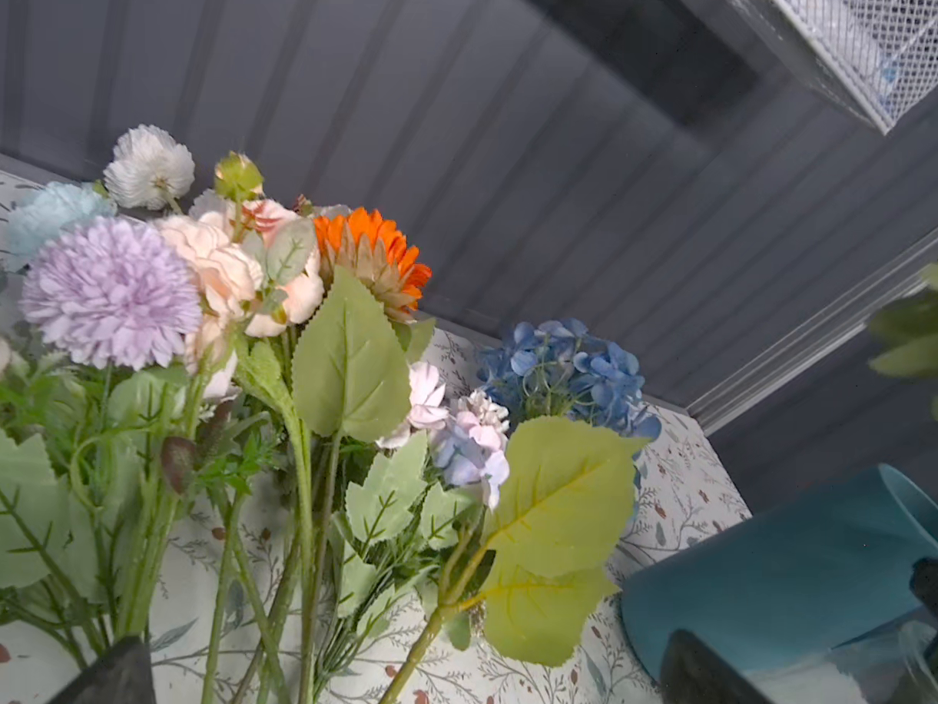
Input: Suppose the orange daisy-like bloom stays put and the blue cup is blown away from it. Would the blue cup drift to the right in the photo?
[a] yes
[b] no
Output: a
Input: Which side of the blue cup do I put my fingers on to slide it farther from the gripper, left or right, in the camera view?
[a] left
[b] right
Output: a
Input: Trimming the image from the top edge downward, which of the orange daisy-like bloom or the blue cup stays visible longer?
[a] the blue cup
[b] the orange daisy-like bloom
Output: a
